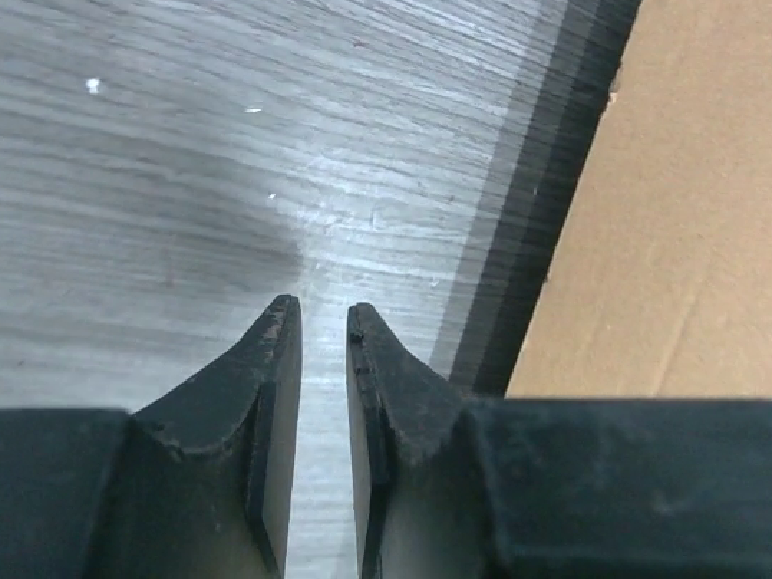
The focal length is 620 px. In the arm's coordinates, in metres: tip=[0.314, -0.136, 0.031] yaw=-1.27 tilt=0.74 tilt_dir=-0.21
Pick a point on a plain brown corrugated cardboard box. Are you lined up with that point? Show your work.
Plain brown corrugated cardboard box: pixel (744, 283)
Where the gripper would land if lowered vertically: (290, 287)
Gap right in the picture ≈ 0.082 m
Gap up in the picture ≈ 0.010 m
Picture right, in the arm's axes = (cos(yaw), sin(yaw)) = (cos(-1.27), sin(-1.27)) = (0.296, -0.955)
Picture up, in the arm's axes = (-sin(yaw), cos(yaw)) = (0.955, 0.296)
Move = gap right × picture right + gap up × picture up = 0.082 × (0.296, -0.955) + 0.010 × (0.955, 0.296) = (0.034, -0.075) m
New position = tip + move = (0.314, -0.136) + (0.034, -0.075) = (0.348, -0.211) m
Length of the move = √(0.034² + (-0.075)²) = 0.082 m
Lined up (within 0.02 m)? 0.082 ≥ 0.02, so no
